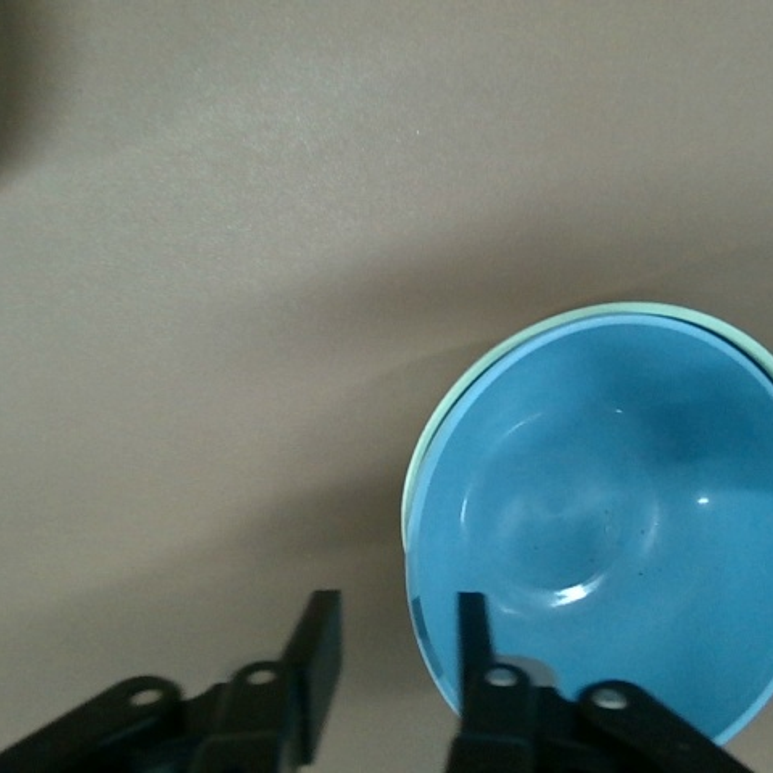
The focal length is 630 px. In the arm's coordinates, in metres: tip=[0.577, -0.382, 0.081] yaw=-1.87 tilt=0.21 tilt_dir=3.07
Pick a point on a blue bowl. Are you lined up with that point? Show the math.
Blue bowl: pixel (625, 533)
Going straight down, the gripper lands at: (399, 509)
Offset right in the image ≈ 0.088 m
Offset up in the image ≈ -0.016 m
Image right, in the arm's axes = (cos(yaw), sin(yaw)) = (cos(-1.87), sin(-1.87)) = (-0.295, -0.956)
Image up, in the arm's axes = (-sin(yaw), cos(yaw)) = (0.956, -0.295)
Move = offset right * image right + offset up * image up = 0.088 * (-0.295, -0.956) + (-0.016) * (0.956, -0.295) = (-0.041, -0.079) m
New position = tip + move = (0.577, -0.382) + (-0.041, -0.079) = (0.536, -0.461) m
Distance to move = sqrt((-0.041)^2 + (-0.079)^2) = 0.089 m
Lined up (within 0.02 m)? 0.089 >= 0.02, so no
